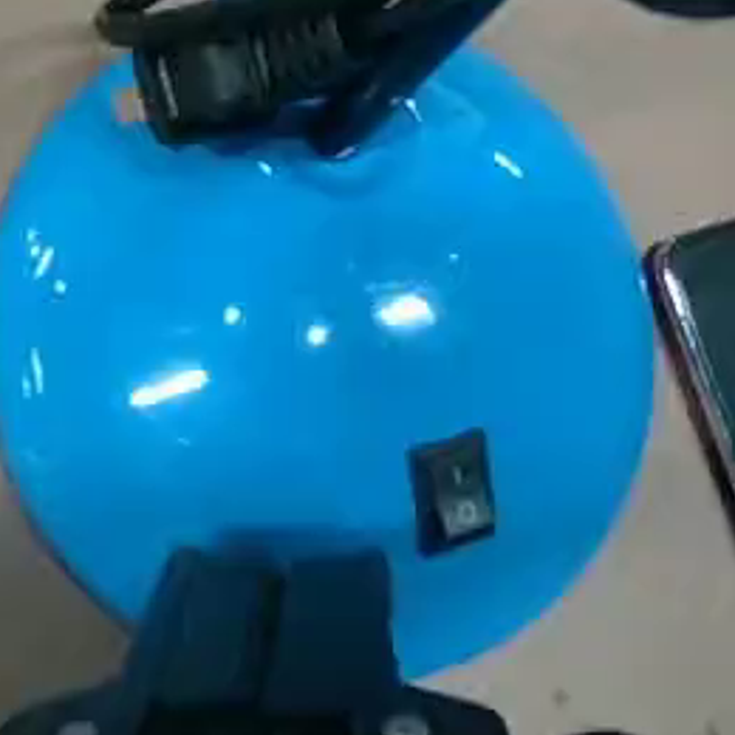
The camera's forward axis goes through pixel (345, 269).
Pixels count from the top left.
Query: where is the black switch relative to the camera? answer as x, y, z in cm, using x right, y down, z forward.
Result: (1.9, 3.8, 18.9)
